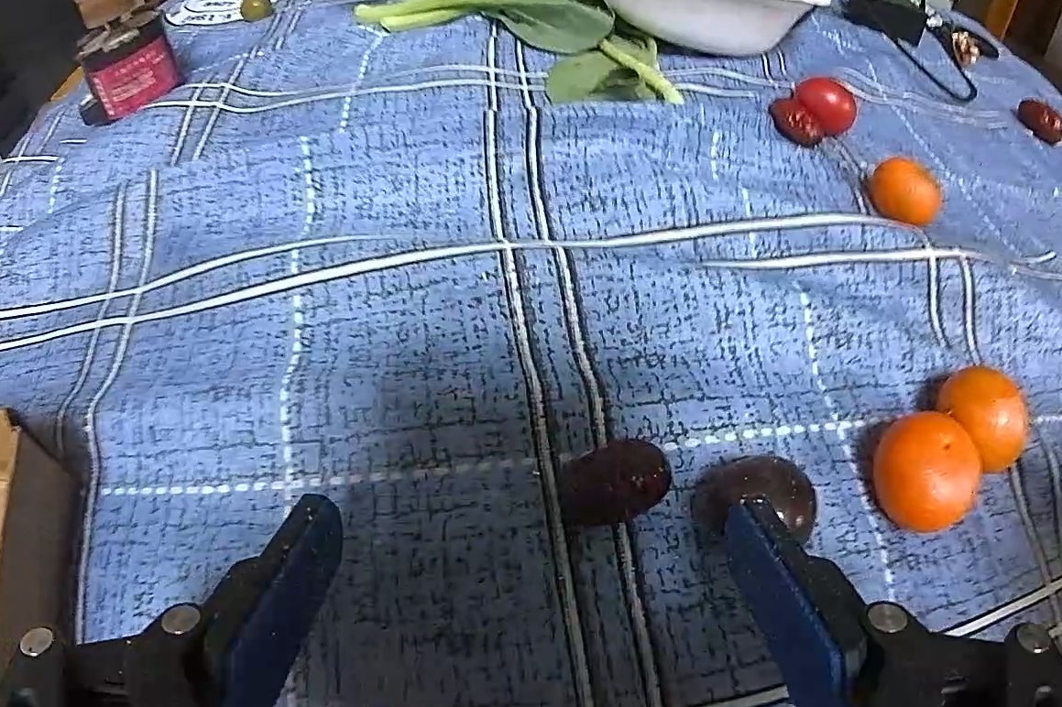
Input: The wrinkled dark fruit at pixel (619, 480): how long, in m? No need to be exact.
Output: My estimate is 0.03 m.
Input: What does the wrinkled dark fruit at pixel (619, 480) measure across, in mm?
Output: Just about 19 mm.
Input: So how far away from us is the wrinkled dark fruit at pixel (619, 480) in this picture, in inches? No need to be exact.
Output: Roughly 5 in from the viewpoint.
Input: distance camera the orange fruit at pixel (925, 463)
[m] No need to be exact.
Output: 0.12 m from the camera.
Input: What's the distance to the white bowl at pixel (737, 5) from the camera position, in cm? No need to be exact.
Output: Approximately 23 cm.
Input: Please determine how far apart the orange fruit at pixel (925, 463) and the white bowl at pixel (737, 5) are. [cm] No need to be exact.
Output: Around 23 cm.
